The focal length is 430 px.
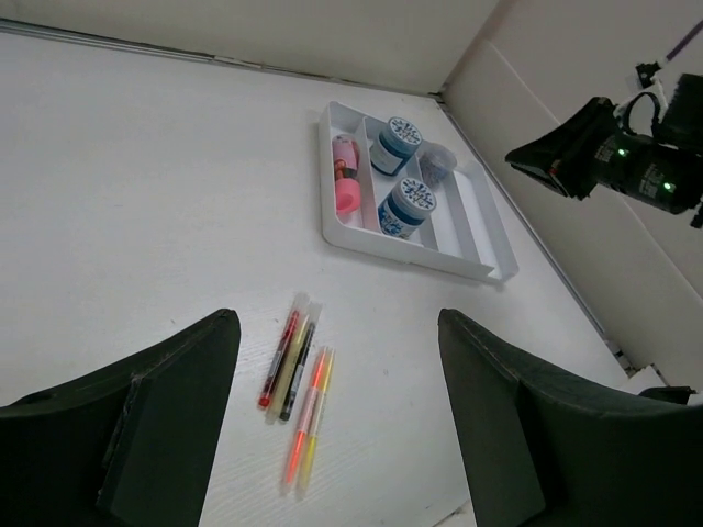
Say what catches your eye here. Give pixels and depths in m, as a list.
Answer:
- highlighters (304, 419): 0.419 m

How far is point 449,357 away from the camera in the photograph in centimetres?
13.3

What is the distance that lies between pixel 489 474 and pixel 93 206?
468mm

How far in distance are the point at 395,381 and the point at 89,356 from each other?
1.017ft

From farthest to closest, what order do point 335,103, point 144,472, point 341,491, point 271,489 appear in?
point 335,103
point 341,491
point 271,489
point 144,472

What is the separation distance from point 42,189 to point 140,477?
452mm

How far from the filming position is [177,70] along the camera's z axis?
61.5cm

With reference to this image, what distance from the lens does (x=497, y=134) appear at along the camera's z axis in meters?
0.943

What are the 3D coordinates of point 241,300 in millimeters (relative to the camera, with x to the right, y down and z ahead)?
(-122, 33, 461)

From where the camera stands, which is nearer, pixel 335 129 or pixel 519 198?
pixel 335 129

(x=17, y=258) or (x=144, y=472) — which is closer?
(x=144, y=472)

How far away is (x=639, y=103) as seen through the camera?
46.0cm

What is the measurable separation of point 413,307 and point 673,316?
1.603 ft

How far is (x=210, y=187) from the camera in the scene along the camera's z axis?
1.720 ft

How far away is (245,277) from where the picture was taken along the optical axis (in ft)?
1.571

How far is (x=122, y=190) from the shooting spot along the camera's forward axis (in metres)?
0.465

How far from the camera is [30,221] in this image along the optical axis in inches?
15.75

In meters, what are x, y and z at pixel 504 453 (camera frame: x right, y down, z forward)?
(0.030, 0.037, 0.085)
